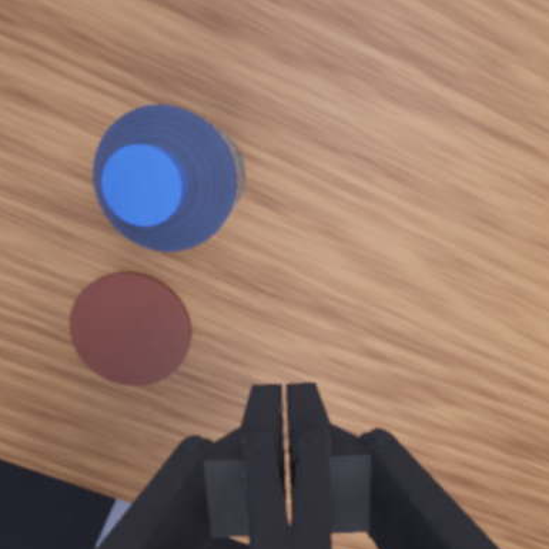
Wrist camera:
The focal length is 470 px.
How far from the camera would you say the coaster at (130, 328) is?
32.8 centimetres
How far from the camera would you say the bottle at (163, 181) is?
17.9 centimetres
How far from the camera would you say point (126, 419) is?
35.0 centimetres
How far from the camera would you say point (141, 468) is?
36.0 centimetres
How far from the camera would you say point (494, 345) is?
33.9 centimetres
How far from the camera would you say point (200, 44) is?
29.2 centimetres
